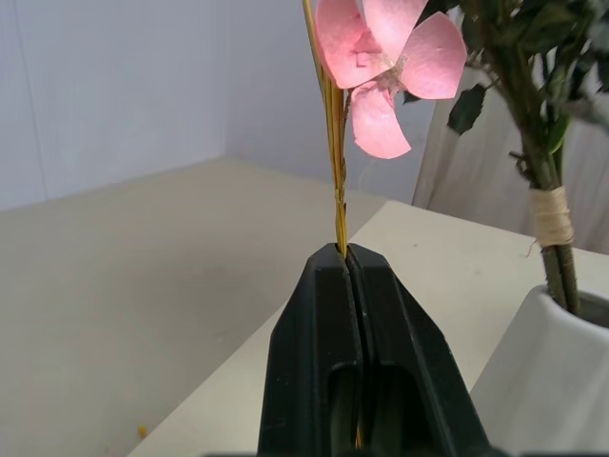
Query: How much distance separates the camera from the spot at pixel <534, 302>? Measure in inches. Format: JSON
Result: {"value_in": 5.8}
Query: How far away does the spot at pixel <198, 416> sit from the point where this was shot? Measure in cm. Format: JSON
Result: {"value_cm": 22.5}
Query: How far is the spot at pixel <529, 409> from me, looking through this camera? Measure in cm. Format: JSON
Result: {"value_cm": 14.1}
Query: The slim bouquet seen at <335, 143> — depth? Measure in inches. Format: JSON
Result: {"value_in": 3.9}
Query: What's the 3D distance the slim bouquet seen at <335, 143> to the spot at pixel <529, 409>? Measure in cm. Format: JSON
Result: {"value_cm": 12.7}
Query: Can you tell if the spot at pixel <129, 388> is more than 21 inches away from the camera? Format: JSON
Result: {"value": false}
